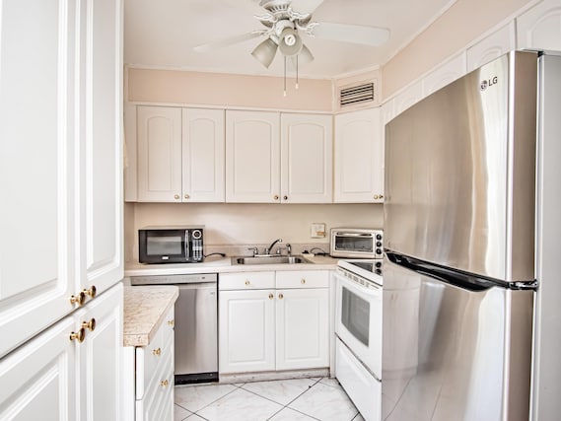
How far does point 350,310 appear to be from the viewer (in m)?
2.14

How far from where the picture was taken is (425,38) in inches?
82.0

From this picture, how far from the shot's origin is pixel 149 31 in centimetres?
213

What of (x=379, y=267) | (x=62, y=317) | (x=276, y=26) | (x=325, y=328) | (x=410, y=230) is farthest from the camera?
(x=325, y=328)

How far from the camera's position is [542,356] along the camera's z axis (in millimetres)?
782

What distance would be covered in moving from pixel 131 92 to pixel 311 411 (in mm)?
2789

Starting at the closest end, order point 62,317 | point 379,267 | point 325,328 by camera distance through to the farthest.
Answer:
1. point 62,317
2. point 379,267
3. point 325,328

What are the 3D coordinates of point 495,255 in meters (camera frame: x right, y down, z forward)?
(0.55, 0.12, 0.81)

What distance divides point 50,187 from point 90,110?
0.85ft

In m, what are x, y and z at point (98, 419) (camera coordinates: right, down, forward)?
(-0.48, 0.55, 0.82)

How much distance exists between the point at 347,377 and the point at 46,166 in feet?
7.20

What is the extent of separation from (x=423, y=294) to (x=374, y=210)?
2.11 m

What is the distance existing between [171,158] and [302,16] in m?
1.57

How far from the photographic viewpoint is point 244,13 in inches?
76.8

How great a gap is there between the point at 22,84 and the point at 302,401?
236 centimetres

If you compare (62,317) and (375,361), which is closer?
(62,317)

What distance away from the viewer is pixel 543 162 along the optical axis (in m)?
0.77

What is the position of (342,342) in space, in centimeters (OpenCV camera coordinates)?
(45, 96, 229)

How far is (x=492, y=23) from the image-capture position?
1553 mm

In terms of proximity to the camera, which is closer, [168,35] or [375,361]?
[375,361]

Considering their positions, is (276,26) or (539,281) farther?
(276,26)

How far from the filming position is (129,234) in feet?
8.95

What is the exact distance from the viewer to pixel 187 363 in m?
2.37
